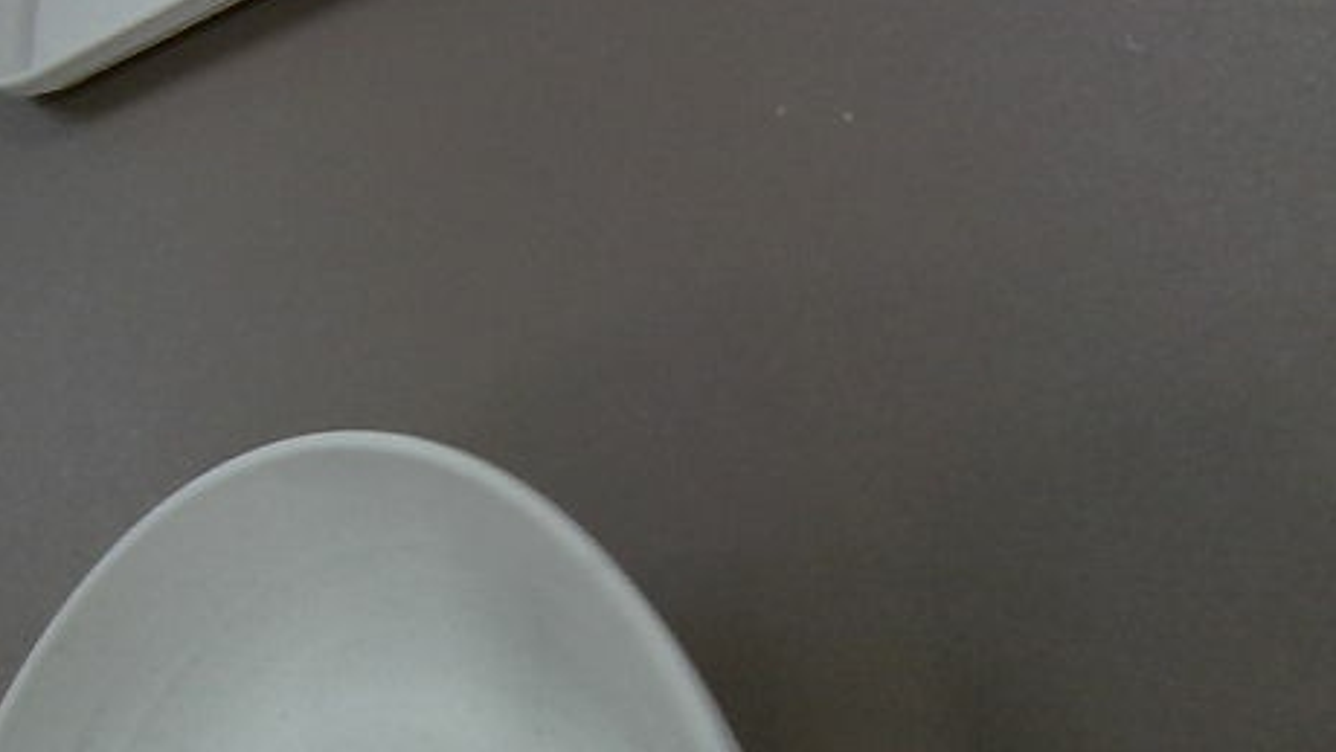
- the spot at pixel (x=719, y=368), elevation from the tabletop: 0mm
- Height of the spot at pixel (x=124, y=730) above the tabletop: 24mm
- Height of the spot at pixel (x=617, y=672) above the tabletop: 25mm
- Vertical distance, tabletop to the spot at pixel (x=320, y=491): 41mm
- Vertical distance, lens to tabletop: 205mm
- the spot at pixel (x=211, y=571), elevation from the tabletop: 36mm
